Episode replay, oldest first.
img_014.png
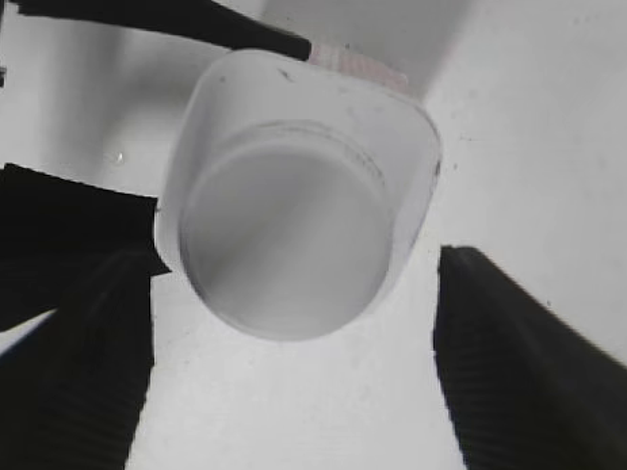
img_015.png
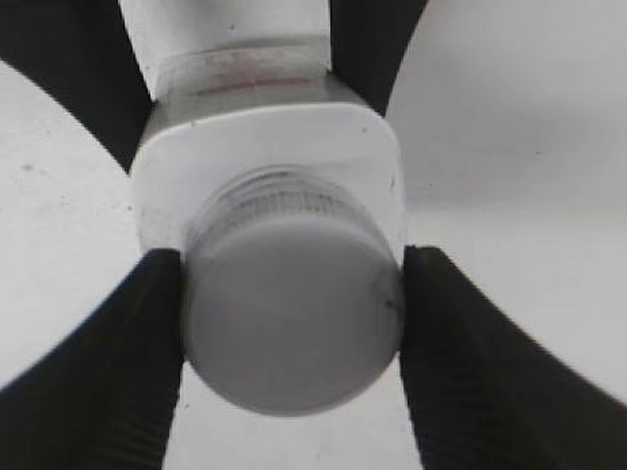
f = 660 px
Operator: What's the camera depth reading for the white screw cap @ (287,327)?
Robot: The white screw cap @ (287,327) appears at a camera distance of 11 centimetres.
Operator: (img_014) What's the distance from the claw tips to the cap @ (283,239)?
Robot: Distance from the fingertips to the cap @ (283,239): 1 centimetre.
